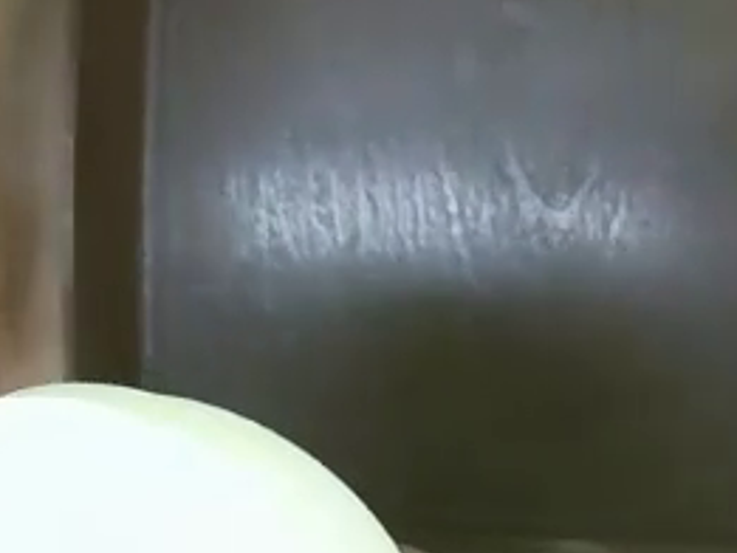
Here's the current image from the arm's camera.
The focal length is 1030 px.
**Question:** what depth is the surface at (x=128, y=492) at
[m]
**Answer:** roughly 0.164 m

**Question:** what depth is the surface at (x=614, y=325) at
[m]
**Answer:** roughly 0.331 m

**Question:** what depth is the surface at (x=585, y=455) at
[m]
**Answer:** roughly 0.335 m

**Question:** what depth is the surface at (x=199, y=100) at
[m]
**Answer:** roughly 0.349 m

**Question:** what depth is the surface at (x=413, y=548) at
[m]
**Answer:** roughly 0.348 m

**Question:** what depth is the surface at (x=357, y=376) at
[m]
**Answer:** roughly 0.347 m

